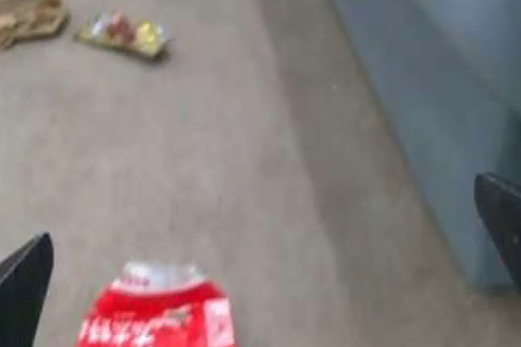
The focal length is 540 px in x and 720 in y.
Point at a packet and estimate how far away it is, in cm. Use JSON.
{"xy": [159, 332], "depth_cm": 52.5}
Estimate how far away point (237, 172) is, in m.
0.701
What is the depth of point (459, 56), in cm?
48.6
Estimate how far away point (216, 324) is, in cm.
52.2
